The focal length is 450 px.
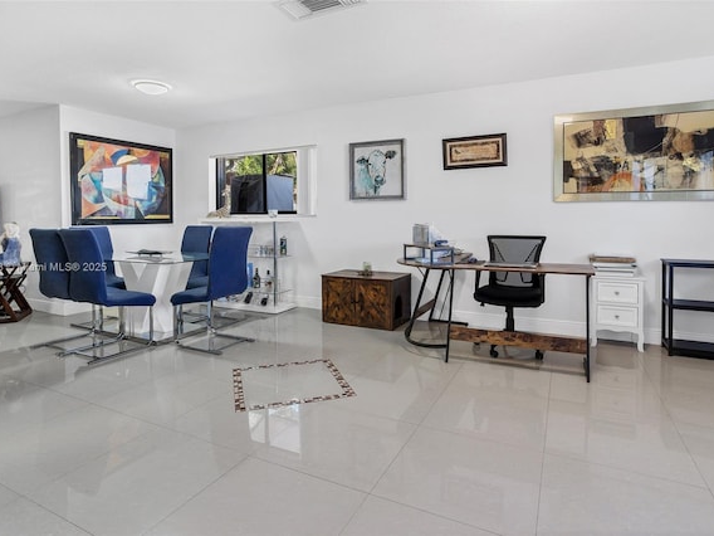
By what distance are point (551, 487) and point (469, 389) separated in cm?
117

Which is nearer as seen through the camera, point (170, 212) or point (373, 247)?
point (373, 247)

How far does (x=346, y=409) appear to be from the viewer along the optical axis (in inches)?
110

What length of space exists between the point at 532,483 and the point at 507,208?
329cm

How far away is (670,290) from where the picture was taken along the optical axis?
388 centimetres

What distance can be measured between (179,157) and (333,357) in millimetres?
4699

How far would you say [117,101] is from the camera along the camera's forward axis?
17.3 ft

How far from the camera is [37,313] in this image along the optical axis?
5.69 m

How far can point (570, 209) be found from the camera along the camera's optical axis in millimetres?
4508

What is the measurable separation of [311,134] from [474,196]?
2.27 meters

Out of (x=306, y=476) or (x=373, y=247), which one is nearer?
(x=306, y=476)

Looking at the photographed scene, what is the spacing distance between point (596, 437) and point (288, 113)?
5.06 metres

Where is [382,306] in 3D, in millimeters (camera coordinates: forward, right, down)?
(4803, 272, 408)

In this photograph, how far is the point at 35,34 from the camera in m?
3.38

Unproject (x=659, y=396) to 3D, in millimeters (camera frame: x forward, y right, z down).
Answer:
(2997, 1982, 845)

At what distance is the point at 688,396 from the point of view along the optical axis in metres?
3.00

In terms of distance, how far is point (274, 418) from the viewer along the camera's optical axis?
2661mm

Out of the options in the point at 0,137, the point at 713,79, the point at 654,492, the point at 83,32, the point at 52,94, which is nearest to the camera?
the point at 654,492

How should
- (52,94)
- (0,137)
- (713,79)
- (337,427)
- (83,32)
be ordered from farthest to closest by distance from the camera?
(0,137)
(52,94)
(713,79)
(83,32)
(337,427)

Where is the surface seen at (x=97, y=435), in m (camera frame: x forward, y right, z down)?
(2.44, -1.42, 0.92)

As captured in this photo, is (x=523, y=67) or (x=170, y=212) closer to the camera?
(x=523, y=67)

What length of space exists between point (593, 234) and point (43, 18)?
490 cm

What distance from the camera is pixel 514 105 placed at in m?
4.69
